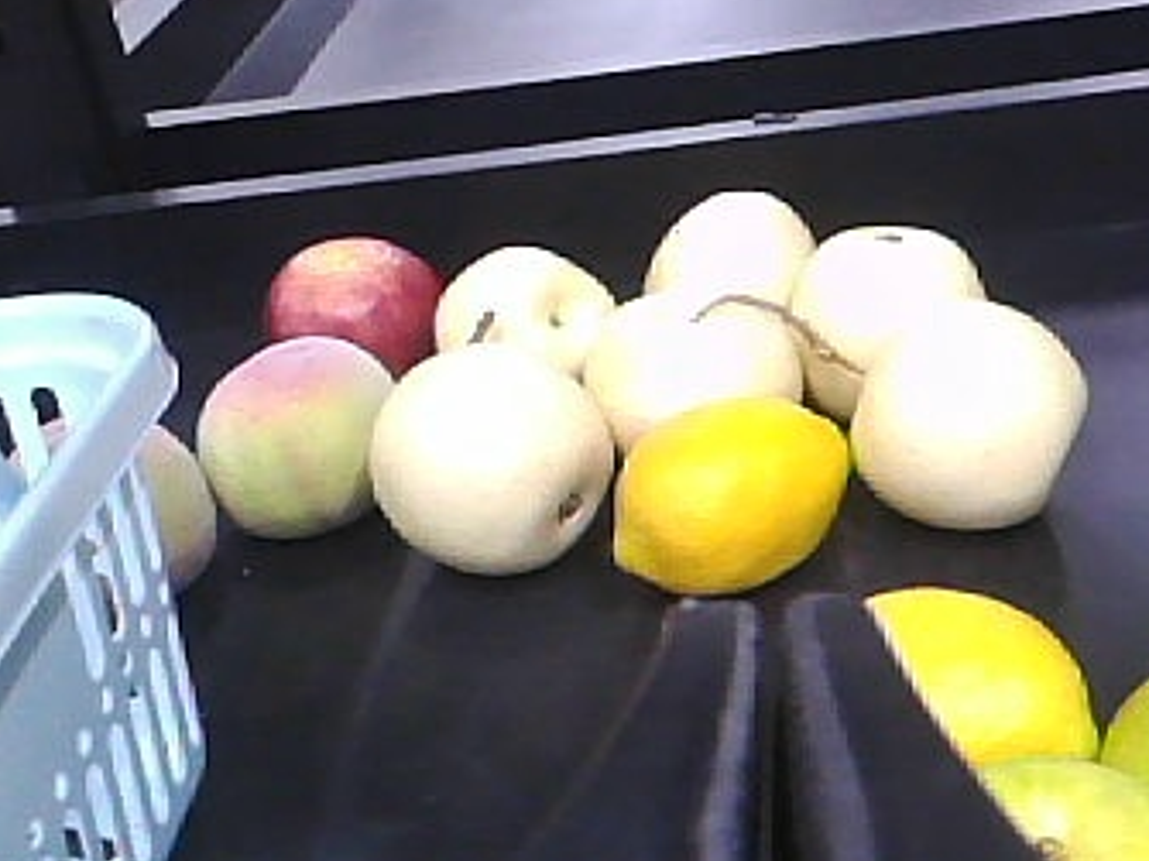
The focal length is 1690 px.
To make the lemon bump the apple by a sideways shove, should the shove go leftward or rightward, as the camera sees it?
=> leftward
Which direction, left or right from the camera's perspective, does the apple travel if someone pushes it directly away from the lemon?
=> left
